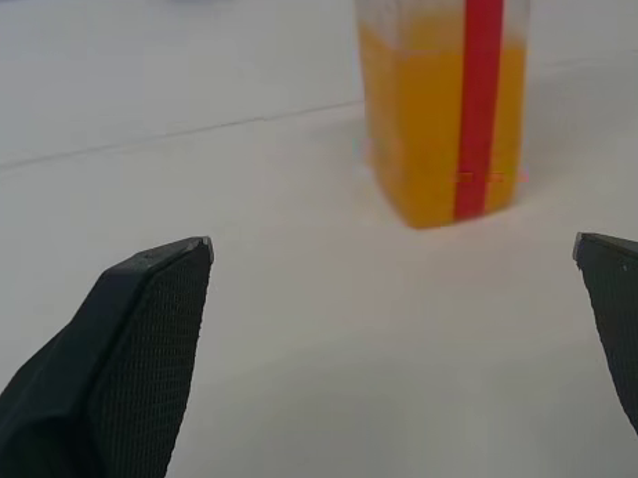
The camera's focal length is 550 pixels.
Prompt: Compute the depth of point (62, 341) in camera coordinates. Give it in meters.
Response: ~0.067 m

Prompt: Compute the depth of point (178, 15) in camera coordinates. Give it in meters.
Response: ~0.437 m

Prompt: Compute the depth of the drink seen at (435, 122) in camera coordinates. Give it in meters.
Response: ~0.170 m

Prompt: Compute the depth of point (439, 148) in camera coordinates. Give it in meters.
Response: ~0.175 m

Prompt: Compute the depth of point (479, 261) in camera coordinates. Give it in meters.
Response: ~0.178 m

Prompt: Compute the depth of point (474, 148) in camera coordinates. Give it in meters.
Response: ~0.177 m

